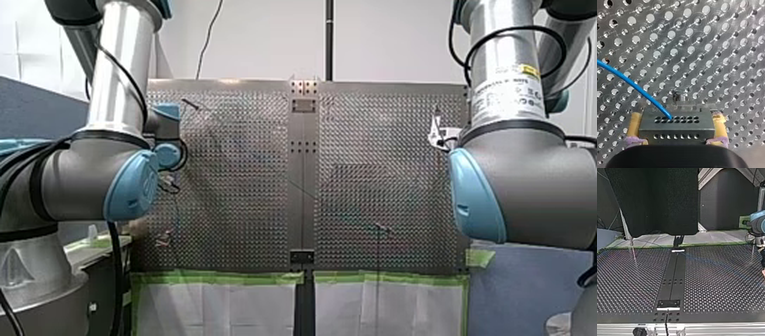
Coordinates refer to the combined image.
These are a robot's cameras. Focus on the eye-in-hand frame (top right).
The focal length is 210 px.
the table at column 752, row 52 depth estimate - 25 cm
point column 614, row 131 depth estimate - 29 cm
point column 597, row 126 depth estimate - 28 cm
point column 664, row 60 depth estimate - 25 cm
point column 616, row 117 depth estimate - 28 cm
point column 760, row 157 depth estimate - 32 cm
